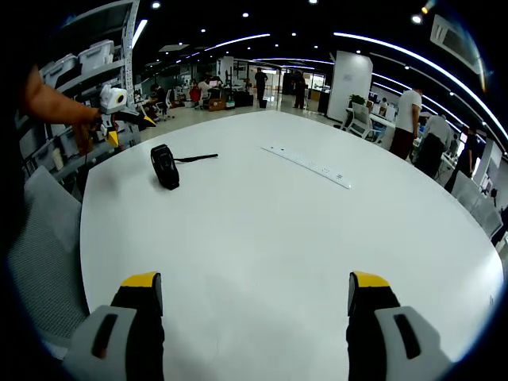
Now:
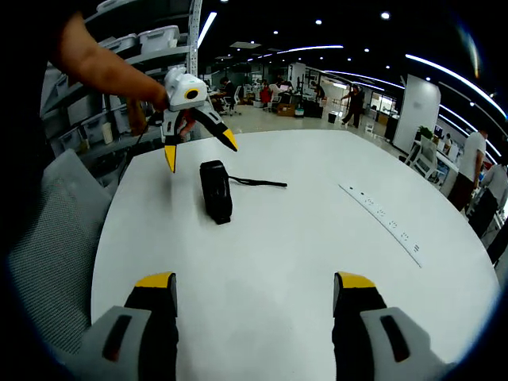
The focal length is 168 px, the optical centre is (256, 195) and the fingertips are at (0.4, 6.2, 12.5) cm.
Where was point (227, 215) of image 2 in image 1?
[177, 181]
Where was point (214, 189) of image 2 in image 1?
[164, 162]
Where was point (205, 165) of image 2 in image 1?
[154, 149]
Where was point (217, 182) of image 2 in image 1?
[165, 158]
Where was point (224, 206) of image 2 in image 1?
[173, 175]
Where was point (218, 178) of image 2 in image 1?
[165, 155]
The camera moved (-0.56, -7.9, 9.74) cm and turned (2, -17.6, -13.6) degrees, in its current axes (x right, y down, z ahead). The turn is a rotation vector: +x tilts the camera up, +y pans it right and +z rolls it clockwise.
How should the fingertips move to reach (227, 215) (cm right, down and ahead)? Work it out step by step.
In image 1: (177, 181)
Lens distortion: too large to triangulate
Depth by eye ~ 28.3 cm
Right of the camera = (x - centre x) * depth / focal length = (227 - 256) * 28.3 / 168 = -4.9 cm
Down from the camera = (y - centre y) * depth / focal length = (215 - 195) * 28.3 / 168 = 3.4 cm
From the fingertips = (right, down, depth) - fingertips = (-4.9, 3.4, 28.3) - (0.4, 6.2, 12.5) = (-5.3, -2.8, 15.8) cm
Between the fingers? no
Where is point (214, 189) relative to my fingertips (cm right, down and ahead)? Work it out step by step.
In image 1: (164, 162)
Lens distortion: too large to triangulate
Depth by eye ~ 26.4 cm
Right of the camera ~ -6.7 cm
Down from the camera ~ -1.1 cm
From the fingertips = (right, down, depth) - fingertips = (-6.7, -1.1, 26.4) - (0.4, 6.2, 12.5) = (-7.1, -7.3, 13.9) cm
Between the fingers? no
